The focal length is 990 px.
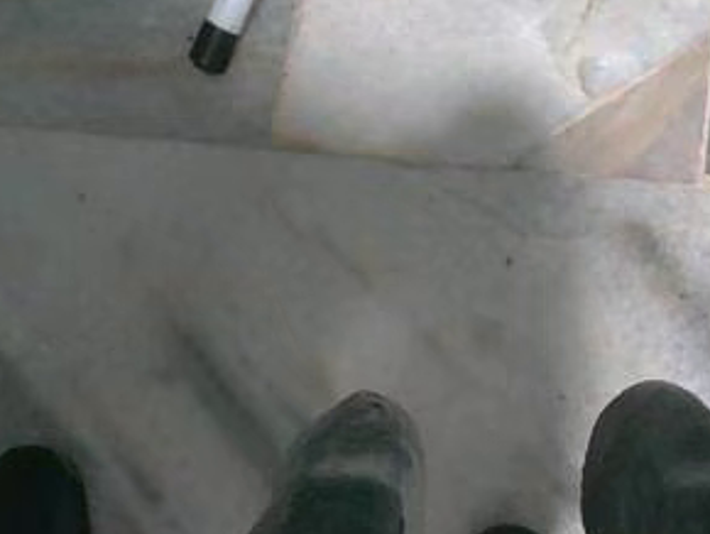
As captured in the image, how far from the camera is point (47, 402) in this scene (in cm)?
69.1

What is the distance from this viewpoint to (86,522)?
2.174ft

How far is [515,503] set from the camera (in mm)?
632

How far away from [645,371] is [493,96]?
0.716ft

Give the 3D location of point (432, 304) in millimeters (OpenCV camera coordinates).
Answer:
(53, 27, 673)

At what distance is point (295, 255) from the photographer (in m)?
0.694

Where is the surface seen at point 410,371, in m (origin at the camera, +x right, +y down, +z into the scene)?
(0.037, 0.071, 0.663)

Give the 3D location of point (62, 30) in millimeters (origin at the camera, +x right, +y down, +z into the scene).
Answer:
(-212, -169, 761)

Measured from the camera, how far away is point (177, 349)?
0.688m

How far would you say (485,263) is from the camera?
67.5 centimetres

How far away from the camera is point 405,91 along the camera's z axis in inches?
28.06

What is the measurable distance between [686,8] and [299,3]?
274 millimetres

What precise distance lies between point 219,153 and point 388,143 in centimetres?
12.0

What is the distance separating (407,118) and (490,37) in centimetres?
8.3

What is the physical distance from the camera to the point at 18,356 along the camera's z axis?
70.3 cm

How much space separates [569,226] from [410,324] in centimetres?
12.8

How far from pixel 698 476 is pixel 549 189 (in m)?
0.622

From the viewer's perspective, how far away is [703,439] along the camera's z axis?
3.23 inches
